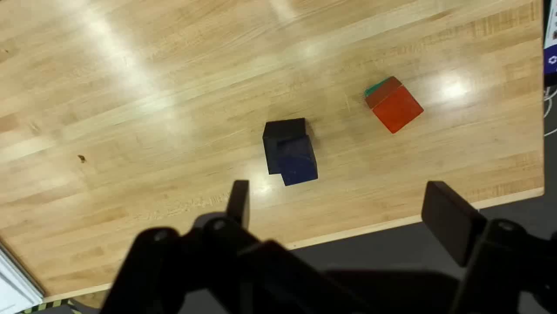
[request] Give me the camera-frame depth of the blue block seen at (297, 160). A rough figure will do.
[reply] 439 millimetres
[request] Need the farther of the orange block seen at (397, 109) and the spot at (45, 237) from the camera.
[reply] The spot at (45, 237)
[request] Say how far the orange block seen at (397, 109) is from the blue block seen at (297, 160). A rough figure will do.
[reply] 150 millimetres
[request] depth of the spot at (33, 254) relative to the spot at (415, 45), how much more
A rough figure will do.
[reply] 243 millimetres
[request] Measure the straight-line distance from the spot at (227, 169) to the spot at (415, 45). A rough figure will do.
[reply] 370 millimetres
